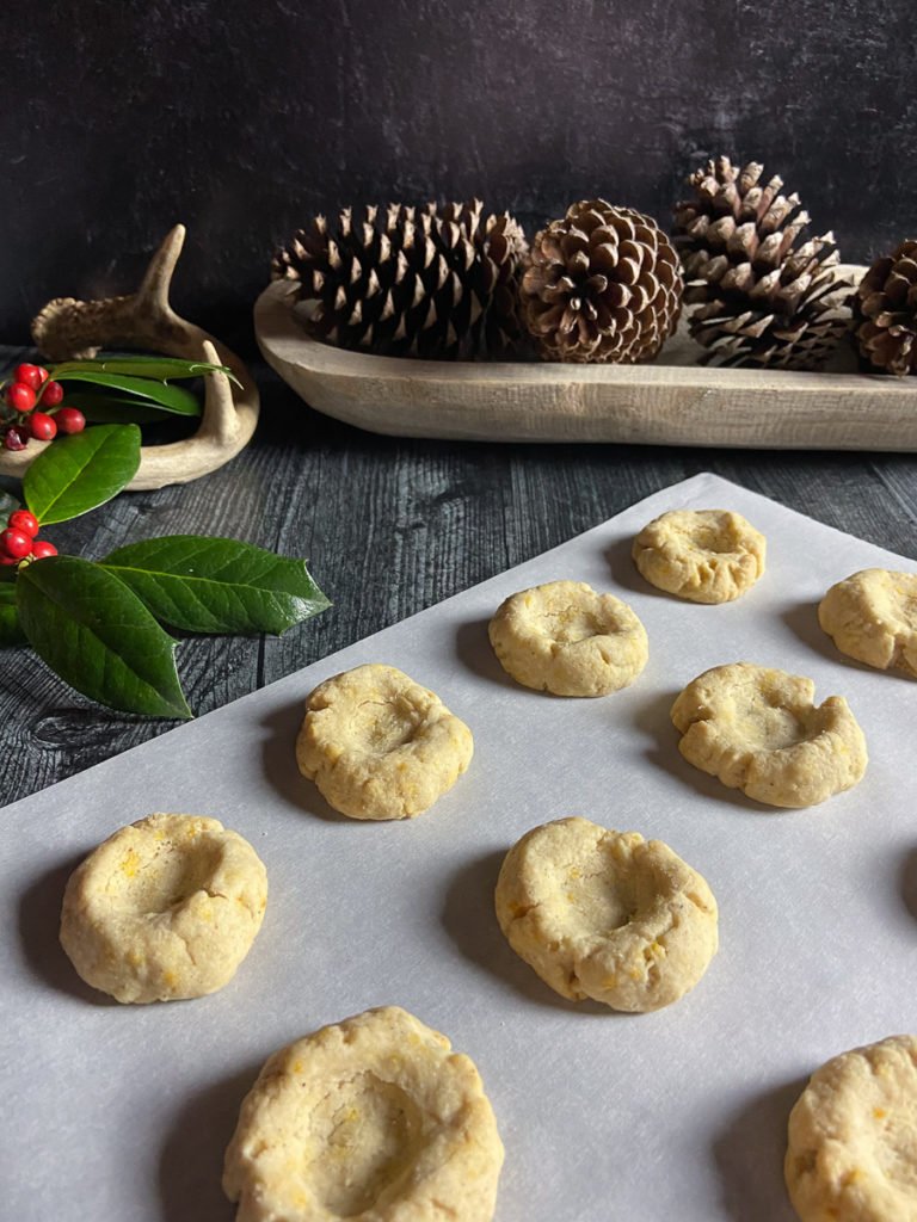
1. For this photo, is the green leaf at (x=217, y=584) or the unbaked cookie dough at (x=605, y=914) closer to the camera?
The unbaked cookie dough.
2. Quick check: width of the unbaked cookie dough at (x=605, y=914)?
Around 0.05 m.
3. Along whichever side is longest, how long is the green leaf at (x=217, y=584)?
Around 0.07 m.
